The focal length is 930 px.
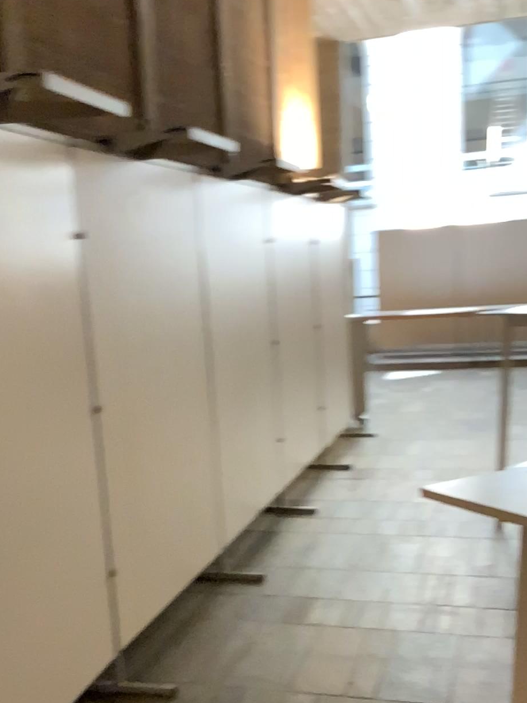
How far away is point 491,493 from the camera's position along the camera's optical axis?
4.17 feet

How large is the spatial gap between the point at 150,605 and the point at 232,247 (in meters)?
1.76

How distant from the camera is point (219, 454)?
4.31m

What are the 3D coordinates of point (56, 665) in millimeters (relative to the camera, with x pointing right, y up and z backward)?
(-667, -1011, -2898)

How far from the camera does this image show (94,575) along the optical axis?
321cm

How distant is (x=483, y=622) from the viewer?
3.78 meters

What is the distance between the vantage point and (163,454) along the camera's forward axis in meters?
3.83

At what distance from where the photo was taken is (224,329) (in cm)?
435

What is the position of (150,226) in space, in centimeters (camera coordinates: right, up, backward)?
(-45, 50, -374)

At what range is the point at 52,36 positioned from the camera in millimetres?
3530

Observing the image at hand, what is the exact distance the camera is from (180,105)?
4.38 meters

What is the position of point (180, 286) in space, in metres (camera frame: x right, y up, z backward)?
(-0.36, 0.28, -4.01)

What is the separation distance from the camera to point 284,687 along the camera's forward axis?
3300 mm

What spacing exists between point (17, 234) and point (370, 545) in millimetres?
2867

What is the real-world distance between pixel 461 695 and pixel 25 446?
5.64 feet
